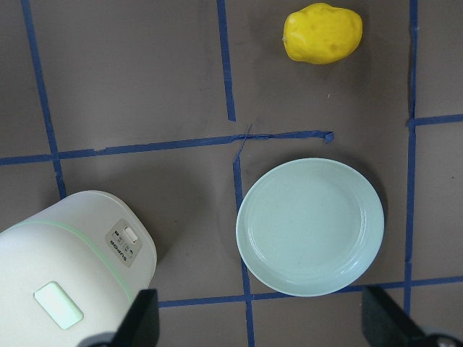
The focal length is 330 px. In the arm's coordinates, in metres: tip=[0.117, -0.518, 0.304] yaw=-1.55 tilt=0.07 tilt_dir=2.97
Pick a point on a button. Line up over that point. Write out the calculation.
Button: at (131, 235)
Where the gripper would land: (245, 179)
Offset right in the picture ≈ -0.138 m
Offset up in the picture ≈ -0.052 m
Picture right, in the arm's axes = (cos(yaw), sin(yaw)) = (cos(-1.55), sin(-1.55)) = (0.021, -1.000)
Picture up, in the arm's axes = (-sin(yaw), cos(yaw)) = (1.000, 0.021)
Move = offset right · picture right + offset up · picture up = -0.138 · (0.021, -1.000) + (-0.052) · (1.000, 0.021) = (-0.055, 0.137) m
Goal = tip + move = (0.117, -0.518) + (-0.055, 0.137) = (0.062, -0.381) m
Length of the move = √((-0.055)² + 0.137²) = 0.148 m
Lined up before moving (within 0.02 m)? 0.148 ≥ 0.02, so no
